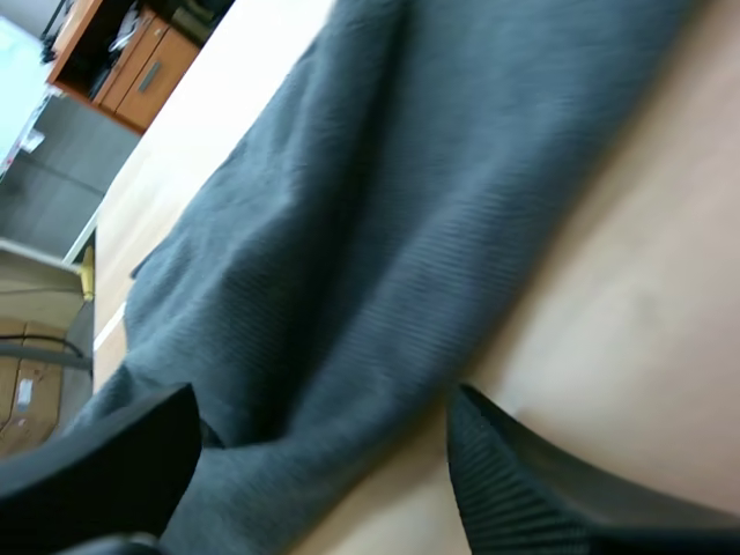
<question>distance from camera to the surface at (6, 230)? Answer in m. A rough figure will do. Number only.</question>
<answer>2.7</answer>
<question>Tell which is farther away: the surface at (606, 279) or the surface at (228, 296).</question>
<answer>surface at (228, 296)</answer>
<question>Say which is nearer to the lens: the surface at (165, 72) or the surface at (244, 426).</question>
<answer>surface at (244, 426)</answer>
<question>What distance is the surface at (12, 234) from the camera at? Answer in m. A rough figure will do. Number only.</question>
<answer>2.7</answer>
<question>What distance separates the surface at (108, 90) from the camera? Answer in m. A rough figure will do. Number only.</question>
<answer>1.8</answer>
